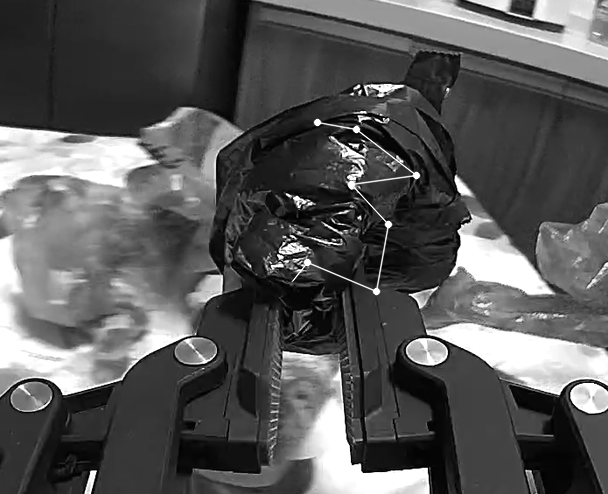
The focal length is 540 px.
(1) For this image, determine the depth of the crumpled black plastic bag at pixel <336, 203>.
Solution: Roughly 10.4 cm
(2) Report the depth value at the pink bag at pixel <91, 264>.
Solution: Roughly 28.0 cm
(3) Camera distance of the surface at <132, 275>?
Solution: Roughly 30.8 cm
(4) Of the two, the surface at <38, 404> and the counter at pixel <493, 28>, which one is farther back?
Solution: The counter at pixel <493, 28>
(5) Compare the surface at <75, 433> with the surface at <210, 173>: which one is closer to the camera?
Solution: The surface at <75, 433>
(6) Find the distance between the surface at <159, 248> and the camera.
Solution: Roughly 32.8 cm
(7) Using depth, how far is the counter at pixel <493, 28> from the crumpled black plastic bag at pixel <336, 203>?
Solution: Roughly 84.0 cm
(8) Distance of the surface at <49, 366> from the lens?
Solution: Roughly 27.0 cm
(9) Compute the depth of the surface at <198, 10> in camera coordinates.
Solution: Roughly 82.5 cm
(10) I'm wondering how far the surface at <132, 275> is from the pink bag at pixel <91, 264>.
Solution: Roughly 3.3 cm
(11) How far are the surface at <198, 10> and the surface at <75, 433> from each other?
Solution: Roughly 87.4 cm
